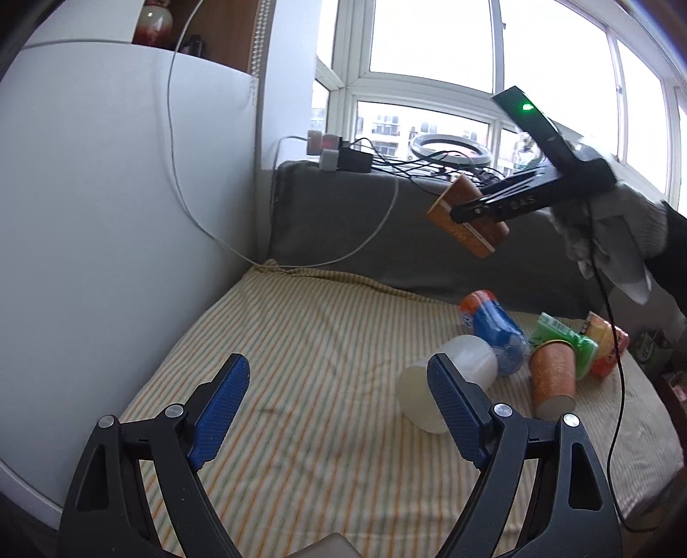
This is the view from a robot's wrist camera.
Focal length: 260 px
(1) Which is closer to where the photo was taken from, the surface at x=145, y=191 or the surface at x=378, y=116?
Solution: The surface at x=145, y=191
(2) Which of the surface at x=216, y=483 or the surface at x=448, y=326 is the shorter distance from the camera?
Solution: The surface at x=216, y=483
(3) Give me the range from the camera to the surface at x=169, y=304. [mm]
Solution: Roughly 315 millimetres
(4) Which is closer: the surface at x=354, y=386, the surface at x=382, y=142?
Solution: The surface at x=354, y=386
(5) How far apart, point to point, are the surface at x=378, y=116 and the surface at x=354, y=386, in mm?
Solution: Roughly 1178 millimetres
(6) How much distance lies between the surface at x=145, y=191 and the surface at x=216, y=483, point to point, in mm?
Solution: Roughly 311 millimetres
